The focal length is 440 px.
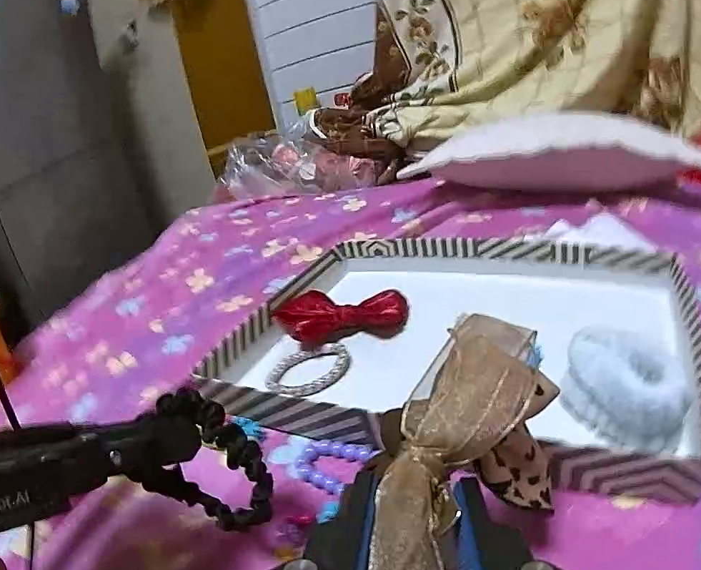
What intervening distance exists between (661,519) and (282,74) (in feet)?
4.750

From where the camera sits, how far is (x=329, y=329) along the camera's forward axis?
34.3 cm

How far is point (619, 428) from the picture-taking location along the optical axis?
0.182 metres

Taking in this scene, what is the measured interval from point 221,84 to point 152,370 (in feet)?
4.216

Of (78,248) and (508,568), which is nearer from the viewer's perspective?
(508,568)

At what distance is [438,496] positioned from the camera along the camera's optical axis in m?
0.097

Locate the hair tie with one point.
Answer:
(238,459)

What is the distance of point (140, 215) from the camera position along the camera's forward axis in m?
1.502

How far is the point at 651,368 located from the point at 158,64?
6.032ft

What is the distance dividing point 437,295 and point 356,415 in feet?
0.605

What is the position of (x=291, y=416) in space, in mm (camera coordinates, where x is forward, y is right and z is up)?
(251, -36, -77)

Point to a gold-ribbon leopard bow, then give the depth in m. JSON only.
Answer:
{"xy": [474, 387], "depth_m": 0.119}

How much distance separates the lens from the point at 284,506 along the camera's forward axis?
214mm

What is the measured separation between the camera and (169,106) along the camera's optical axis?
1521 millimetres

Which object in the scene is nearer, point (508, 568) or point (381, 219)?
point (508, 568)

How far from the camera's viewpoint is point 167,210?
176.0 cm

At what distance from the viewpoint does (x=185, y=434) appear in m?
0.166

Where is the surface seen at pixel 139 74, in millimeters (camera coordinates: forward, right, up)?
(1523, -884, 908)

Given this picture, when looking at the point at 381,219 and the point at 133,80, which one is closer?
the point at 381,219
